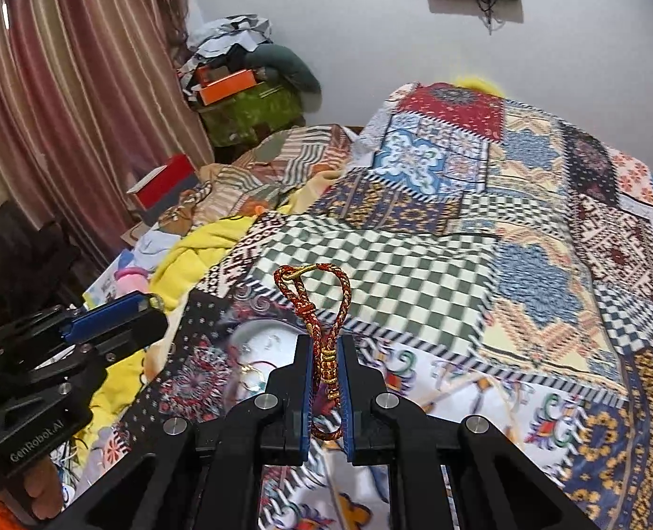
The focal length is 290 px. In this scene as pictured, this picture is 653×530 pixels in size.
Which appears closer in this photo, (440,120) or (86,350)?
(86,350)

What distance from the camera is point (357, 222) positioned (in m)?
0.437

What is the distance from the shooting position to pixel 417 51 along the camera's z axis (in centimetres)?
104.4

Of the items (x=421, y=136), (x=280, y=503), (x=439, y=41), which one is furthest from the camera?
(x=439, y=41)

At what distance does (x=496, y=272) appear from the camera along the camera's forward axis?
0.844 ft

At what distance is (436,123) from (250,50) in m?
1.188

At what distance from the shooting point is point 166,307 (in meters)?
0.425

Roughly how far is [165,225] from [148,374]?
1.811ft

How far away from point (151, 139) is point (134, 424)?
66.25 inches

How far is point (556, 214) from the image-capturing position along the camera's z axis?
1.223ft

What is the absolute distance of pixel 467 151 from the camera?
0.500 m

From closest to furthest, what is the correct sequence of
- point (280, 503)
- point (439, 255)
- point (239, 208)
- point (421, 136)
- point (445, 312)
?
point (280, 503)
point (445, 312)
point (439, 255)
point (421, 136)
point (239, 208)

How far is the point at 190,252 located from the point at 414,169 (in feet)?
1.372

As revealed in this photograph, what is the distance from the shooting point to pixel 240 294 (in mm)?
298

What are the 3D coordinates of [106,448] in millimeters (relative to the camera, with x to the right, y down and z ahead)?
(-281, 233, 235)

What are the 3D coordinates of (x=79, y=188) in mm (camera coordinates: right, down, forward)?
(-1309, -425, 1099)

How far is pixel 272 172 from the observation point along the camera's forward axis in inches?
36.99

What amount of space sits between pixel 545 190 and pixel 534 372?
39.6 centimetres

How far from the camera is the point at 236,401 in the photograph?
0.694ft

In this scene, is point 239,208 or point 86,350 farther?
point 239,208

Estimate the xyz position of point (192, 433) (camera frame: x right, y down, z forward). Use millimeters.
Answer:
(-36, 45, 63)

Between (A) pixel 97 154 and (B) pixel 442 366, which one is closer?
(B) pixel 442 366

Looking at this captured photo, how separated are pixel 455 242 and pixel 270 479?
0.321 meters
